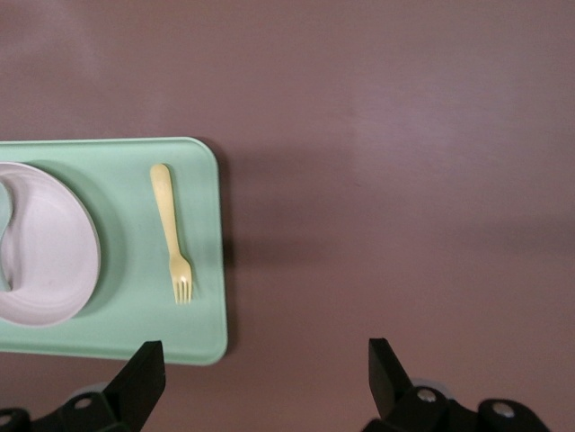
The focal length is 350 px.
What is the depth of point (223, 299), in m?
0.399
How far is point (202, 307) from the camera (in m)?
0.408
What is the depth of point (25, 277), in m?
0.430
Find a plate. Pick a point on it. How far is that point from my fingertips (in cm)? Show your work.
Where the fingertips would meet: pixel (266, 344), depth ~ 16.4 cm
Plate: pixel (45, 261), depth ~ 42.2 cm
Ahead = object depth - fingertip depth = 42.2 - 16.4 = 25.8 cm
Right of the fingertips ~ -28.8 cm
Down from the fingertips ~ -0.6 cm
Distance = sqrt(ahead**2 + right**2 + down**2) = sqrt(25.8**2 + (-28.8)**2 + (-0.6)**2) = 38.7 cm
